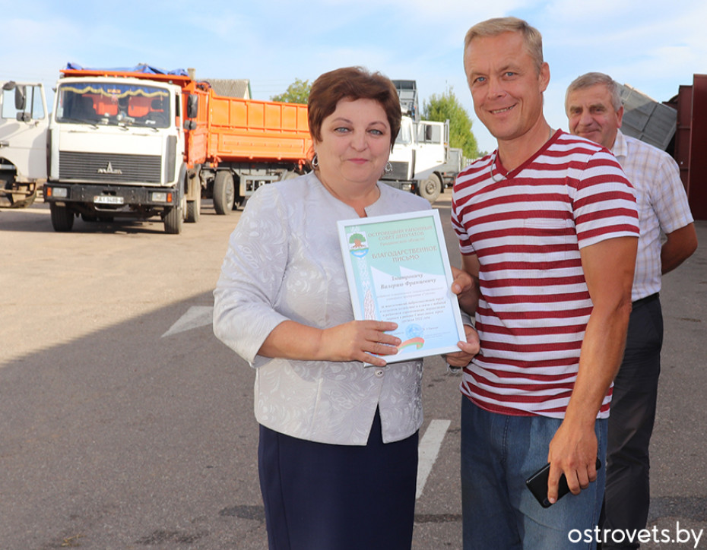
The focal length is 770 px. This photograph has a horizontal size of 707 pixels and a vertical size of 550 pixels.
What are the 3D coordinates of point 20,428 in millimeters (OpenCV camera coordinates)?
(-2109, 974, 4902)

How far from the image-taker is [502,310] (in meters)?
2.16

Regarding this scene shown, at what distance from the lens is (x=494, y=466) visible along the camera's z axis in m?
2.27

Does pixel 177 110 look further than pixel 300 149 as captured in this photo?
No

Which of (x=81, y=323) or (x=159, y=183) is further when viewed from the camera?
(x=159, y=183)

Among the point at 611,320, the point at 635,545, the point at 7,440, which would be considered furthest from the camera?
the point at 7,440

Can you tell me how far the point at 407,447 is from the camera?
223 centimetres

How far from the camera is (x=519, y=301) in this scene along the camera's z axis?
2.12 m

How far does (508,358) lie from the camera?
2.17 m

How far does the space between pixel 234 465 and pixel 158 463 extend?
43 cm

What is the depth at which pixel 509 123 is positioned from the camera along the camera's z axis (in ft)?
7.17

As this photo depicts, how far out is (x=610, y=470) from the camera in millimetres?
3350

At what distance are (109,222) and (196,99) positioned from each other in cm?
444

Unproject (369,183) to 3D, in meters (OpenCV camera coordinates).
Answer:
(0.05, -0.26, 2.22)

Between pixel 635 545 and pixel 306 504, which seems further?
pixel 635 545

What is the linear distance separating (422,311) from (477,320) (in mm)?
293

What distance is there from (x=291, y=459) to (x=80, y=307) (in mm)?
7153

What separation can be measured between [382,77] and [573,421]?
3.54 ft

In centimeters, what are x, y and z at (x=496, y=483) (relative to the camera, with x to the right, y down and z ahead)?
(42, 62, 229)

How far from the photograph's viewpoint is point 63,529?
11.7 feet

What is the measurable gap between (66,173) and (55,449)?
11785 mm

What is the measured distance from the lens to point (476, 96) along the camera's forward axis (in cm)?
227

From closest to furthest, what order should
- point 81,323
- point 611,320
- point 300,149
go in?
point 611,320 < point 81,323 < point 300,149
